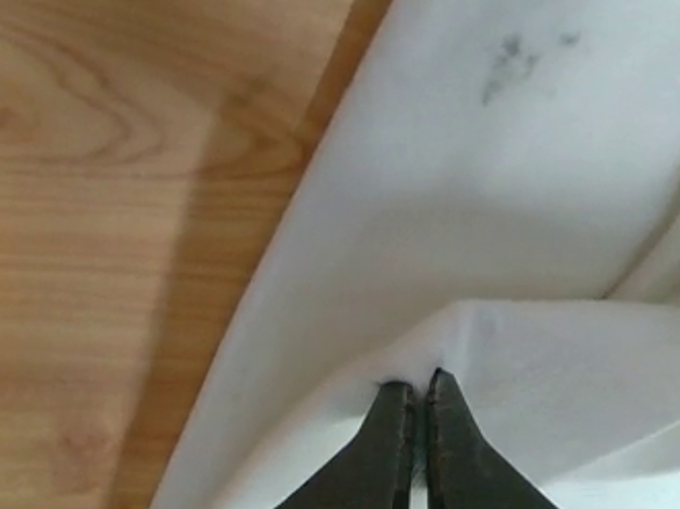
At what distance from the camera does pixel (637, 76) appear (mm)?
It's about 166 millimeters away.
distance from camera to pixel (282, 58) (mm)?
I'd estimate 155 millimeters.
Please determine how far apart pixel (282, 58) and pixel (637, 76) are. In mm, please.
Around 75 millimeters, point to point.
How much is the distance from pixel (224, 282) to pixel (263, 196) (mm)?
It comes to 25 millimeters.
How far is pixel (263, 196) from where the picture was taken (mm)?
The depth is 174 millimeters.
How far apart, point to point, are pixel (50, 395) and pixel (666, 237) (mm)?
It comes to 156 millimeters.
